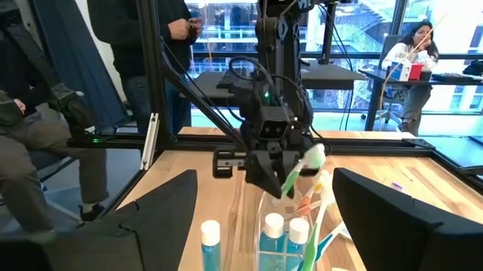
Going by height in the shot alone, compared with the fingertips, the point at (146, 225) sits lower.
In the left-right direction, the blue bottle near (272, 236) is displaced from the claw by 2.0 centimeters to the right.
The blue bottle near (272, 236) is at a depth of 28.8 centimeters.
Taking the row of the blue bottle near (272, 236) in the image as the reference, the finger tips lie above it.
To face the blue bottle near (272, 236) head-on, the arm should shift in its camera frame down.
